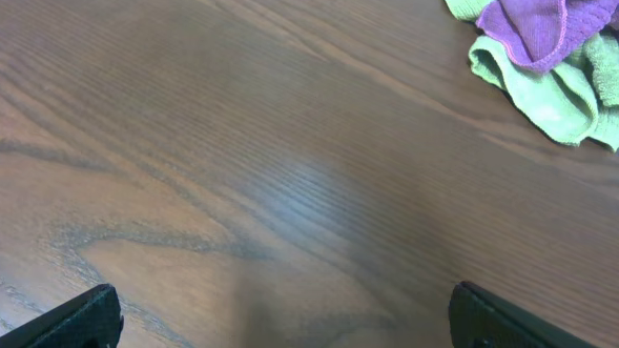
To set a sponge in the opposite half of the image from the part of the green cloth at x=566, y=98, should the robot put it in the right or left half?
left
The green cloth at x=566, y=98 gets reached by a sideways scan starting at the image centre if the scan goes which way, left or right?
right
